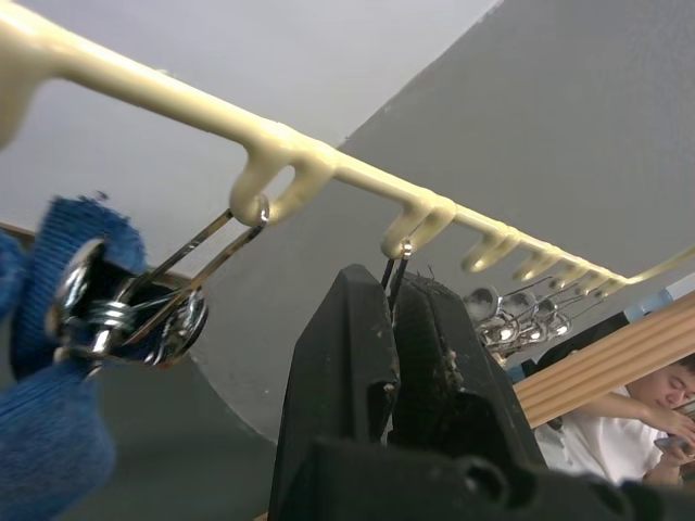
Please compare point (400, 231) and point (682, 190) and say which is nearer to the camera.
point (400, 231)
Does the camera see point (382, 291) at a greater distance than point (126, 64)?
yes
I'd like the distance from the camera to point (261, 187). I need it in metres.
0.083 m
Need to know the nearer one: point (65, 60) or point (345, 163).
point (65, 60)
